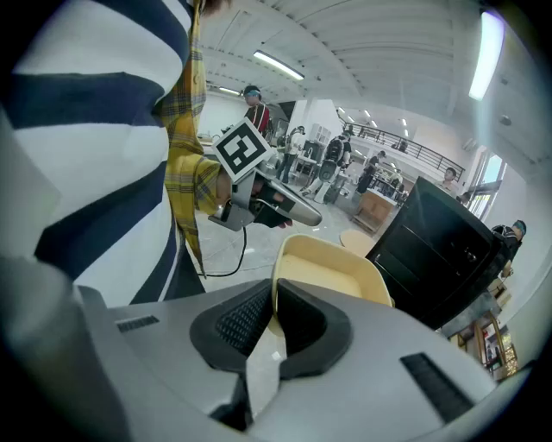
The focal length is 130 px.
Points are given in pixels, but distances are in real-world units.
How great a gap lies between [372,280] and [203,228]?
1491 millimetres

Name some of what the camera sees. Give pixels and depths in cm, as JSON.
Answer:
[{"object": "container", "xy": [336, 269], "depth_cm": 16.7}]

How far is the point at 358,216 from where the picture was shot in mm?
2576

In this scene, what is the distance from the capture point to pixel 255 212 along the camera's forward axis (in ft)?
0.70

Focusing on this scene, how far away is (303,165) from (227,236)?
3177 millimetres

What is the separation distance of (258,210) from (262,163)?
74 mm

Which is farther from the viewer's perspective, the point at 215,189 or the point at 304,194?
the point at 304,194

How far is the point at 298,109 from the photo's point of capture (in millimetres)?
3588

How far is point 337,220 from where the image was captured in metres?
2.48

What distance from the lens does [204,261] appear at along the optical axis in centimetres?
100.2

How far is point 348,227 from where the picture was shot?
2.33m

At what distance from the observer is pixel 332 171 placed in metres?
2.73

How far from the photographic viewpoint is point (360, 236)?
3.747 feet

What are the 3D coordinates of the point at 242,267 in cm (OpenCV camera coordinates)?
(-29.2, 41.1, 107.3)

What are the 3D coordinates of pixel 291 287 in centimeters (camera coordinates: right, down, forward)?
(1.2, 5.2, 9.4)

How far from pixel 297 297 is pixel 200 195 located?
209 millimetres

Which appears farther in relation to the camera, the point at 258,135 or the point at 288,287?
the point at 258,135

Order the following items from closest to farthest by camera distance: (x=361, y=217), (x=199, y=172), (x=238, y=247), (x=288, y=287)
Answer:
(x=288, y=287) < (x=199, y=172) < (x=238, y=247) < (x=361, y=217)
